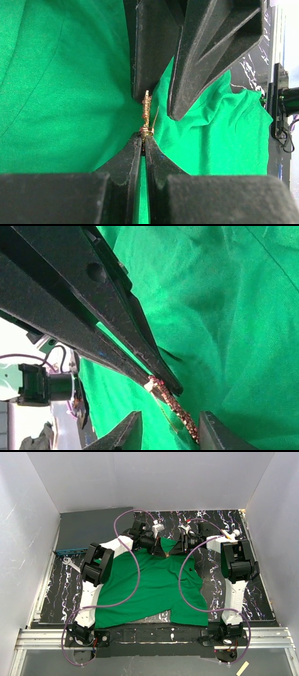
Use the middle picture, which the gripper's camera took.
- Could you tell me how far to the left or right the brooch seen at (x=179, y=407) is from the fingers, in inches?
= right 0.2
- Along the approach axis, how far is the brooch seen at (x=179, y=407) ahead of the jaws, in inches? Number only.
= 0.3
